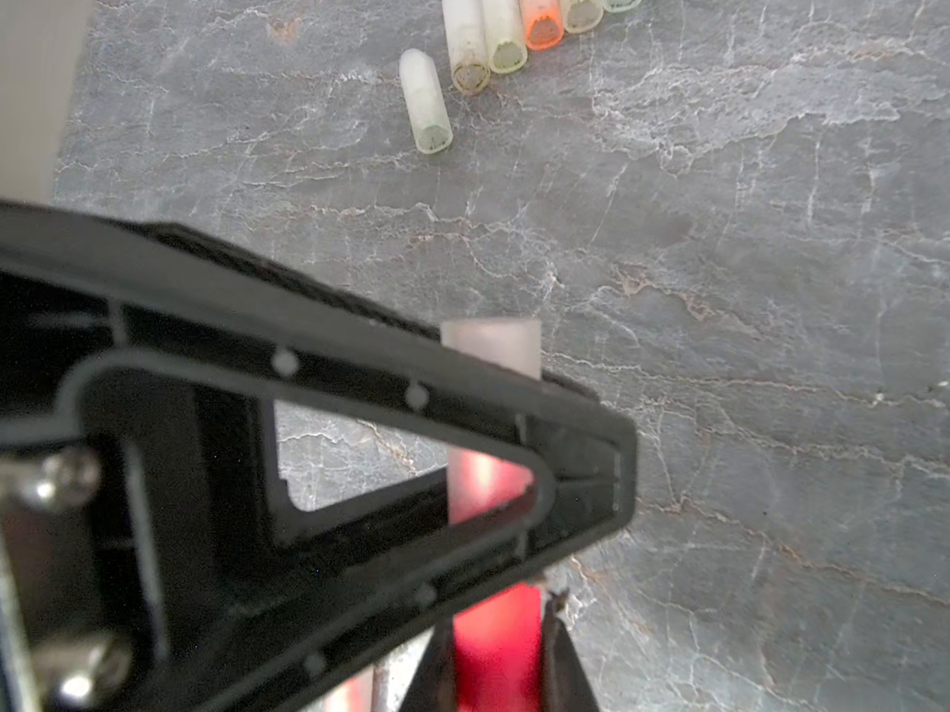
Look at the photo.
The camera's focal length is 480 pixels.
Are the gripper fingertips closer than 0.7 centimetres to the red pen at [500, 674]? Answer yes or no.
no
